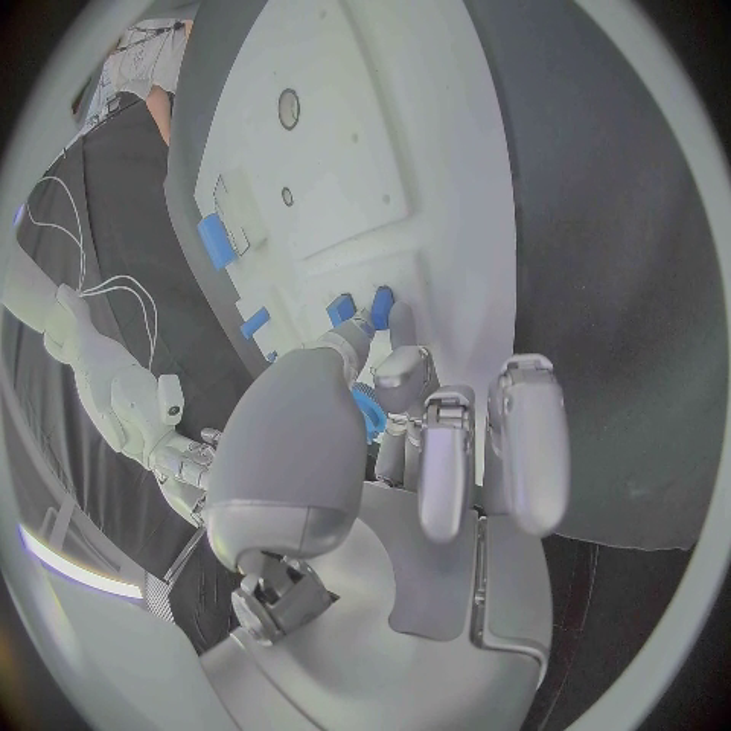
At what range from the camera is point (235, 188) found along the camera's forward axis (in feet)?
0.468

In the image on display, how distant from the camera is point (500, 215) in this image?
0.072 meters

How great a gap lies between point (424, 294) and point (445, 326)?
21 millimetres

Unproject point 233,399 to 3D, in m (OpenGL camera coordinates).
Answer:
(-0.824, -0.157, -1.104)

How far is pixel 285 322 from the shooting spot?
23.8 centimetres

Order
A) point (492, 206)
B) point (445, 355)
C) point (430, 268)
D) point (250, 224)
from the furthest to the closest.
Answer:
point (250, 224), point (445, 355), point (430, 268), point (492, 206)

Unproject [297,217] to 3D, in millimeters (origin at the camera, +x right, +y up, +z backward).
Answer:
(-54, 91, -136)

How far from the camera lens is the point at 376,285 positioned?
0.430ft

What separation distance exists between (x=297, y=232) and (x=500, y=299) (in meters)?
0.145

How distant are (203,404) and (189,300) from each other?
47.2 cm

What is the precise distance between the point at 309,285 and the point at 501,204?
0.155 metres

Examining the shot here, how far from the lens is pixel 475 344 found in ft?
0.376

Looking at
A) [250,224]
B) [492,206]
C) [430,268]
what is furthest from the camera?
[250,224]

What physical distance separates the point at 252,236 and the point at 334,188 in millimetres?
111

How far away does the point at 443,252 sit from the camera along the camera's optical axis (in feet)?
0.320

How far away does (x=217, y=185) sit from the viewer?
14.9 centimetres

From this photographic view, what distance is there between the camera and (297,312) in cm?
21.6

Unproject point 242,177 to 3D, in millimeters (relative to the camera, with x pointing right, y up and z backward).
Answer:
(-119, 144, -143)

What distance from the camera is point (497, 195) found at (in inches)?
2.71

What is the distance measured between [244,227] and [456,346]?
20.2cm

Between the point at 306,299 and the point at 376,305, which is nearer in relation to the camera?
the point at 376,305

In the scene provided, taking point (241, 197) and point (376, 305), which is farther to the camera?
point (241, 197)
